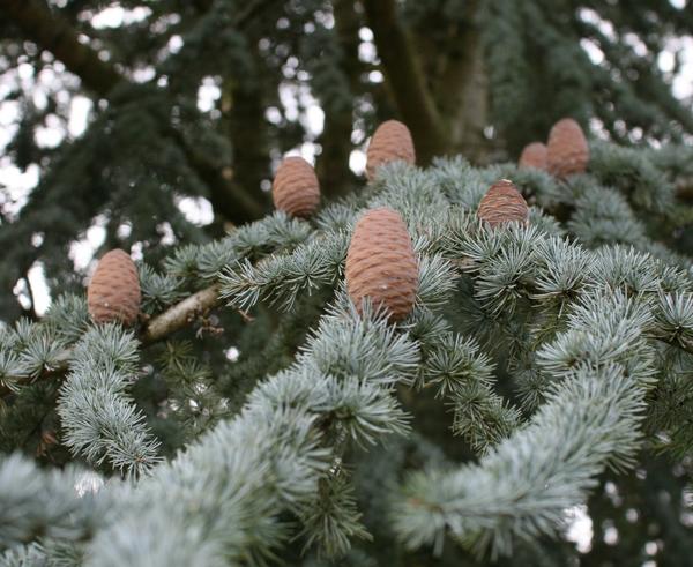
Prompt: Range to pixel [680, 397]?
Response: 0.757 m

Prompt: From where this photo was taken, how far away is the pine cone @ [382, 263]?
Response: 0.736 m

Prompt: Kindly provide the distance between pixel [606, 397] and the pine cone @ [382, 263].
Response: 0.181 m

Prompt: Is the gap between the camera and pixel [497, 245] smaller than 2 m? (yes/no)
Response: yes

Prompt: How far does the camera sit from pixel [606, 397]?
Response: 0.651 m

